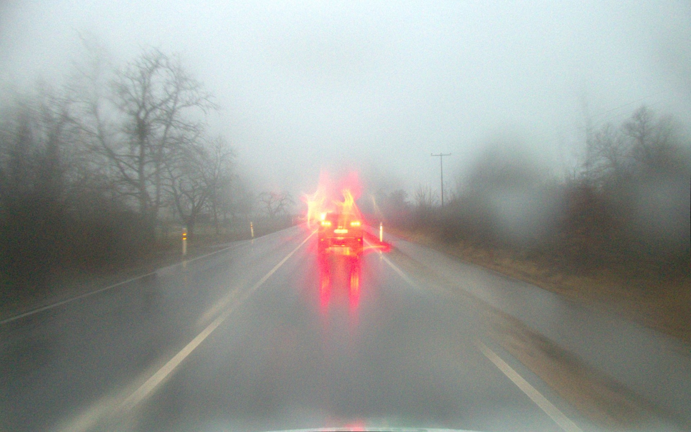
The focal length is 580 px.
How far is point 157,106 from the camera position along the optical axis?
2555 cm

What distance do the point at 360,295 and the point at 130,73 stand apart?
52.0ft

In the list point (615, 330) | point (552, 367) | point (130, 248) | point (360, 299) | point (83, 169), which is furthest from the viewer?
point (130, 248)

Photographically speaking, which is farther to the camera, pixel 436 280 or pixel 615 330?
pixel 436 280

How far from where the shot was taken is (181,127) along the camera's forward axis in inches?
1226

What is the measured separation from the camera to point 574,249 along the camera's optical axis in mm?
15823

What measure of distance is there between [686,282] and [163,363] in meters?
9.78

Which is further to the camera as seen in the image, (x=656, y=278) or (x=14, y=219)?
(x=14, y=219)

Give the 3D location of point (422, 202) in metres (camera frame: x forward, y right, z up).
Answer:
(44.22, 5.43, 0.72)

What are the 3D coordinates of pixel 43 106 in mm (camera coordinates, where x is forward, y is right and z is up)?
(17582, -9312, 3064)

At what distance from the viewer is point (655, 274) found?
1140 cm

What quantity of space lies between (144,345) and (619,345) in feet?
19.9

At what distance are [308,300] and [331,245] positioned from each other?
11.3 m

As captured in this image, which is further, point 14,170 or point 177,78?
point 177,78

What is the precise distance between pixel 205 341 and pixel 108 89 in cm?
2324

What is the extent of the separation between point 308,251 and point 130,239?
942 cm

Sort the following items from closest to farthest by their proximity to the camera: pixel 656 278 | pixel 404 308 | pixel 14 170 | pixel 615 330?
1. pixel 615 330
2. pixel 404 308
3. pixel 656 278
4. pixel 14 170

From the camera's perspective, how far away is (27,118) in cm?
1689

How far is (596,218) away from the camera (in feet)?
51.3

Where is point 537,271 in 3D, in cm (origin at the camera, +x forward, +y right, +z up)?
(1697, 542, -165)

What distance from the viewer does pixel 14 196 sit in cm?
1635

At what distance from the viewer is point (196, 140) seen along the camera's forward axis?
1204 inches

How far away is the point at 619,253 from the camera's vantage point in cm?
1411
